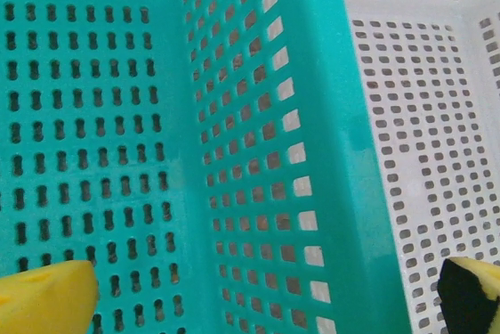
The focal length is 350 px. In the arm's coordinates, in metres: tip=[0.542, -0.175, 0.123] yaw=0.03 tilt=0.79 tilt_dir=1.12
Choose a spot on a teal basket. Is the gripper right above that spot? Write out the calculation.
Teal basket: pixel (177, 142)
Spot straight below the gripper: (188, 255)
Offset right in the image ≈ -0.008 m
Offset up in the image ≈ 0.059 m
Image right, in the arm's axes = (cos(yaw), sin(yaw)) = (cos(0.03), sin(0.03)) = (1.000, 0.030)
Image up, in the arm's axes = (-sin(yaw), cos(yaw)) = (-0.030, 1.000)
Move = offset right × image right + offset up × image up = -0.008 × (1.000, 0.030) + 0.059 × (-0.030, 1.000) = (-0.010, 0.059) m
Goal = tip + move = (0.542, -0.175) + (-0.010, 0.059) = (0.532, -0.116) m
Distance to move = √((-0.010)² + 0.059²) = 0.060 m
Lined up (within 0.02 m)? 0.060 ≥ 0.02, so no
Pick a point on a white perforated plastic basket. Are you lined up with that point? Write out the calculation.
White perforated plastic basket: pixel (449, 7)
Spot straight below the gripper: (188, 255)
Offset right in the image ≈ 0.198 m
Offset up in the image ≈ 0.183 m
Image right, in the arm's axes = (cos(yaw), sin(yaw)) = (cos(0.03), sin(0.03)) = (1.000, 0.030)
Image up, in the arm's axes = (-sin(yaw), cos(yaw)) = (-0.030, 1.000)
Move = offset right × image right + offset up × image up = 0.198 × (1.000, 0.030) + 0.183 × (-0.030, 1.000) = (0.193, 0.189) m
Goal = tip + move = (0.542, -0.175) + (0.193, 0.189) = (0.735, 0.014) m
Distance to move = √(0.193² + 0.189²) = 0.270 m
Lined up (within 0.02 m)? 0.270 ≥ 0.02, so no
